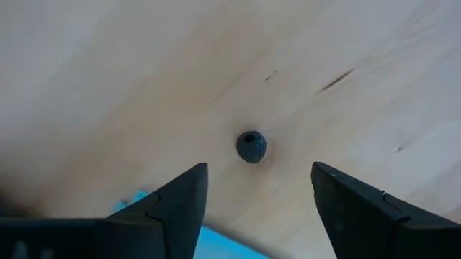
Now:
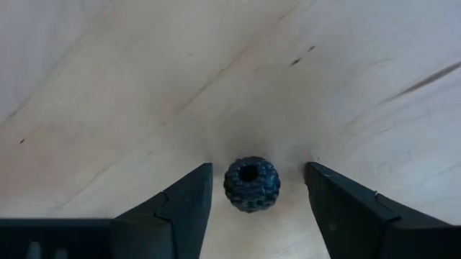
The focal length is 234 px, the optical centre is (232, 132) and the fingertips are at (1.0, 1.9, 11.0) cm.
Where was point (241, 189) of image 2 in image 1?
[246, 147]
